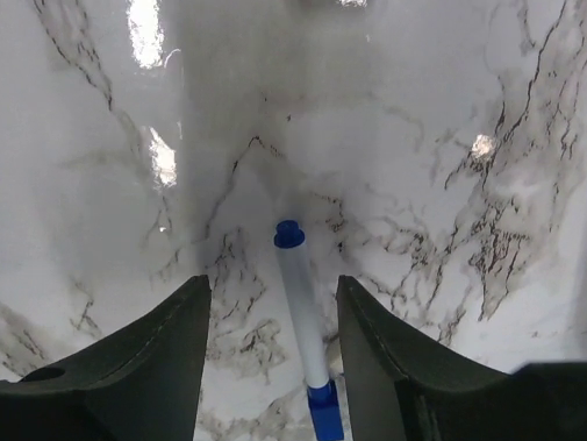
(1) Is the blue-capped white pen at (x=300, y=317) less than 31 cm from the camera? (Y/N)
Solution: Y
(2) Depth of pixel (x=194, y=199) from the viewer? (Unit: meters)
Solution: Looks like 0.139 m.
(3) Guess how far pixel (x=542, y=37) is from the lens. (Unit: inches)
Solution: About 4.6 in from the camera.
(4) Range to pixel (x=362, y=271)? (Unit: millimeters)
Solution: Looks like 156 mm.
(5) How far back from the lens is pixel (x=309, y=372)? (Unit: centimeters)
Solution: Estimated at 17.5 cm.
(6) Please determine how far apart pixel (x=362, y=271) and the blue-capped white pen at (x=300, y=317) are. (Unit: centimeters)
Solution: Just about 2.7 cm.
